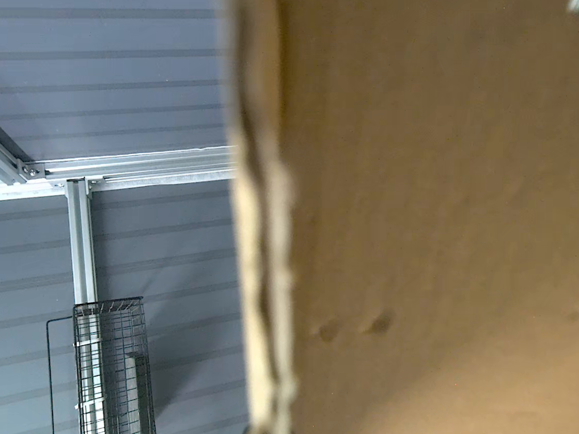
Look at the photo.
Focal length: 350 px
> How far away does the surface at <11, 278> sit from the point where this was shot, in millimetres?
About 552 mm
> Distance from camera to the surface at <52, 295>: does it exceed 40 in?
No
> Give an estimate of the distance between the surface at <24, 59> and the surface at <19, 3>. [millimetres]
About 77 mm
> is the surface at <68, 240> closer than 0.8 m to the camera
Yes
